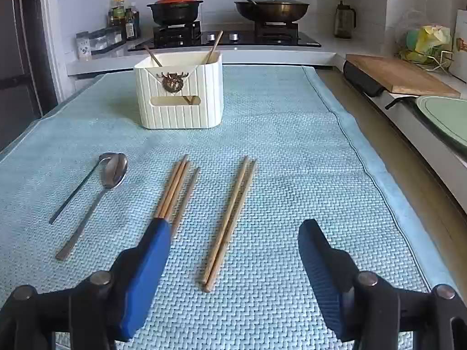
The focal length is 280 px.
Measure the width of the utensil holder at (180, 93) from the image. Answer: around 162 mm
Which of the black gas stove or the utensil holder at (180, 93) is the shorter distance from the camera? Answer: the utensil holder
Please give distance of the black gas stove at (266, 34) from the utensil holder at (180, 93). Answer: around 740 mm
